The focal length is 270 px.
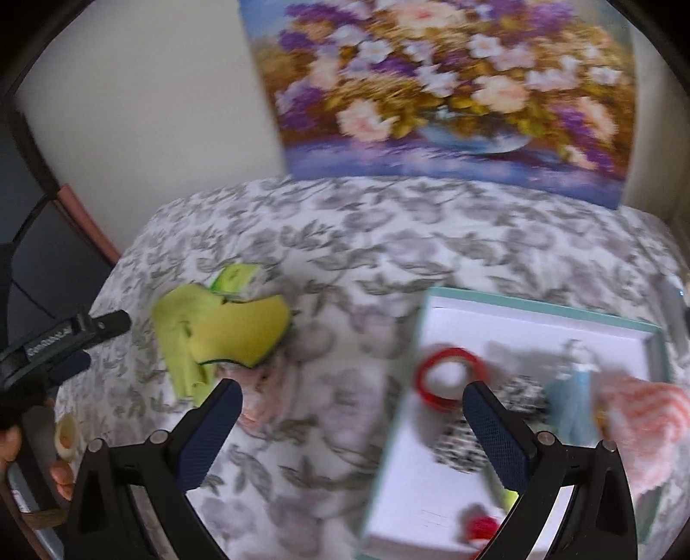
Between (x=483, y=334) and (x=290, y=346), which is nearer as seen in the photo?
(x=483, y=334)

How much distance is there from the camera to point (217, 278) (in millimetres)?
306

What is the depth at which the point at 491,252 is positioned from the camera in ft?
0.87

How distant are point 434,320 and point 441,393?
0.07 m

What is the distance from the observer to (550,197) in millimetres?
294

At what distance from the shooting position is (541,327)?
0.20 meters

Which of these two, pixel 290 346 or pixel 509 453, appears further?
pixel 290 346

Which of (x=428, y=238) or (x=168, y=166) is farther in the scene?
(x=168, y=166)

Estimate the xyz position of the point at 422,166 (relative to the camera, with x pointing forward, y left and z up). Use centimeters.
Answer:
(35.6, -11.1, 21.0)

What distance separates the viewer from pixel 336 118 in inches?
13.13

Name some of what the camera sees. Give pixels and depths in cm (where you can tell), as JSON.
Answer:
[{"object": "blue face mask", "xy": [574, 396]}, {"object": "red ring", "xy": [449, 377]}, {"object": "pink-and-white striped cloth", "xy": [643, 422]}, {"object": "leopard-print scrunchie", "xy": [457, 444], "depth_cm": 13.8}, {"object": "teal-rimmed tray", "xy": [539, 304], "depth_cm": 19.3}, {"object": "flower painting", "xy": [453, 95], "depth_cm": 25.5}]

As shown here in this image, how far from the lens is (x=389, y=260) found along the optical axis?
11.38 inches

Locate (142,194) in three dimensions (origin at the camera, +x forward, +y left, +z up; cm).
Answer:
(64.2, 70.9, 37.3)

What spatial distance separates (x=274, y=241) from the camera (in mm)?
358

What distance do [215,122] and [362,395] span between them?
588 millimetres

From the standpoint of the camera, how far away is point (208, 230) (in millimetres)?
429

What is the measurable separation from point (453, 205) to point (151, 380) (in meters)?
0.47

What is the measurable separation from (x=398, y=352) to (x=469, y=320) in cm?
7.2
